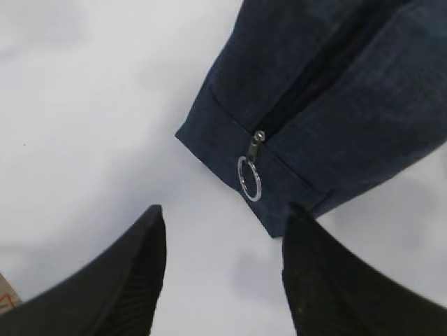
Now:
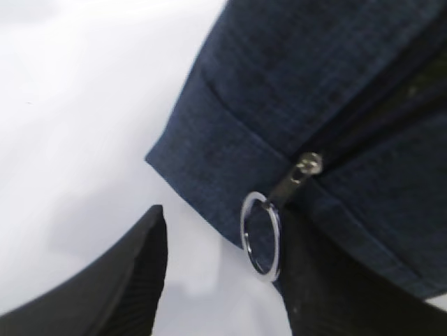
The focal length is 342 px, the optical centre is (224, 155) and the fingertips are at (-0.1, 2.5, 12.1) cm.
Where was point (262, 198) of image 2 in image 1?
[244, 158]
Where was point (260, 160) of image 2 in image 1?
[237, 134]
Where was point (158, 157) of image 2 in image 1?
[183, 133]
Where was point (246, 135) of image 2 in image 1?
[229, 120]
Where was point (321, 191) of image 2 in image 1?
[266, 150]
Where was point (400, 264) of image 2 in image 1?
[305, 184]
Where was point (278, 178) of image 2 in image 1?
[247, 144]
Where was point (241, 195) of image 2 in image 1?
[232, 155]
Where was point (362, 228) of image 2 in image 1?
[286, 167]
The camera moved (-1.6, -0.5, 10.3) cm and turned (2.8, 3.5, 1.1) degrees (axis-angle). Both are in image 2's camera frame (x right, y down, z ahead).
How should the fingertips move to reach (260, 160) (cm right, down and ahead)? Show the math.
In image 1: (237, 134)
Lens distortion: small
With the camera's turn undone = (237, 134) rotated by (-2.8, -3.5, -1.1) degrees = (216, 151)
Shift in x = 216 - 260 = -44 px
Pixels from centre = 216 - 224 = -8 px
Depth = (focal length * move right - pixels from centre * move ahead) / shift = (342 * (-1.6) - (-8) * 10.3) / (-44) = (-547.2 - (-82.4)) / (-44) = -464.8 / (-44) = 10.6 cm
Right of the camera = (x - centre x) * depth / focal length = (260 - 224) * 10.6 / 342 = 1.1 cm
Down from the camera = (y - centre y) * depth / focal length = (160 - 155) * 10.6 / 342 = 0.2 cm
From the fingertips = (right, down, depth) - fingertips = (1.1, 0.2, 10.6) - (-0.1, 2.5, 12.1) = (1.2, -2.3, -1.5) cm
Is that point where the fingertips would close? no
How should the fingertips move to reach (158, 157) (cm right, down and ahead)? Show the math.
In image 1: (183, 133)
Lens distortion: small
With the camera's turn undone = (183, 133) rotated by (-2.8, -3.5, -1.1) degrees = (161, 151)
Shift in y = 151 - 157 = -6 px, too small to triangulate
Depth: about 16.0 cm
Right of the camera = (x - centre x) * depth / focal length = (158 - 224) * 16.0 / 342 = -3.1 cm
Down from the camera = (y - centre y) * depth / focal length = (157 - 155) * 16.0 / 342 = 0.1 cm
From the fingertips = (right, down, depth) - fingertips = (-3.1, 0.1, 16.0) - (-0.1, 2.5, 12.1) = (-3.0, -2.4, 3.9) cm
Is that point where the fingertips would close? no
